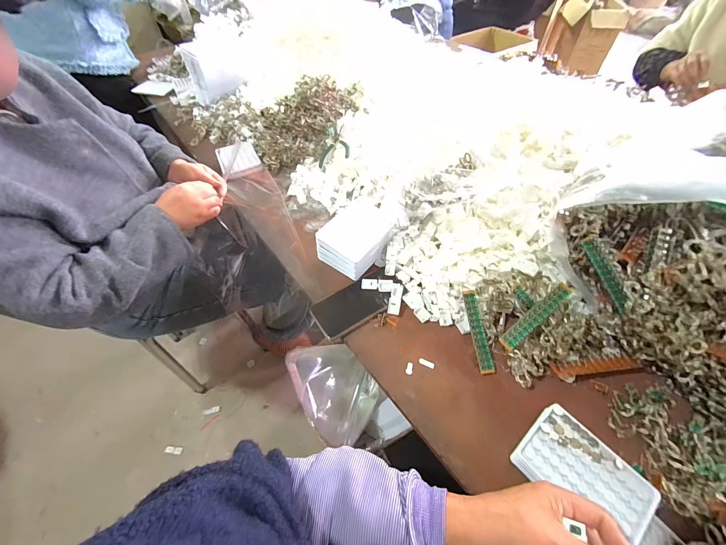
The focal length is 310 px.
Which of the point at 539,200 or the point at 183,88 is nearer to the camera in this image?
the point at 539,200

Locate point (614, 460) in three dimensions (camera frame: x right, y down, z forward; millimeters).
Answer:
(304, 227, 370)

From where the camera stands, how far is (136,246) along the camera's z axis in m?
0.536

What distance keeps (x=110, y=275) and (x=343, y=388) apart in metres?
0.714

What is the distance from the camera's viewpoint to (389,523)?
0.291 metres

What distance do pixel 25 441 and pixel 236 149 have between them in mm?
1308

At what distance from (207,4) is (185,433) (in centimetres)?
177.8

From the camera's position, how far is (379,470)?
32.5 centimetres

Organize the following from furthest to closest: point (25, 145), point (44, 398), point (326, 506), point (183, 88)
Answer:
point (44, 398) > point (183, 88) > point (25, 145) > point (326, 506)

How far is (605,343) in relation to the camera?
48.5 cm

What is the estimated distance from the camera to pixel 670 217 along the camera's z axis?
0.459 meters

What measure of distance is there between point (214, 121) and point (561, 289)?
0.980 meters

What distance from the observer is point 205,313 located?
77.2 cm

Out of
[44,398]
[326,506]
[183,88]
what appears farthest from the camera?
[44,398]

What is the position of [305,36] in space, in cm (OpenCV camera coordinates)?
(-20.6, -84.1, 109.1)

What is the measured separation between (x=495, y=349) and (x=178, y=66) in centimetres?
145.5

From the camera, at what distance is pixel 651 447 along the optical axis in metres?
0.400

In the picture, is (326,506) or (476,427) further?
(476,427)

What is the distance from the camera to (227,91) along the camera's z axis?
999mm

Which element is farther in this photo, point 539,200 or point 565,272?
point 539,200

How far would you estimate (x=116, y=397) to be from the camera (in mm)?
1124

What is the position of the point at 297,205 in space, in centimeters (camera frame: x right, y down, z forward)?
(-15.1, -15.6, 70.8)

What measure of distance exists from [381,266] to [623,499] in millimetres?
447
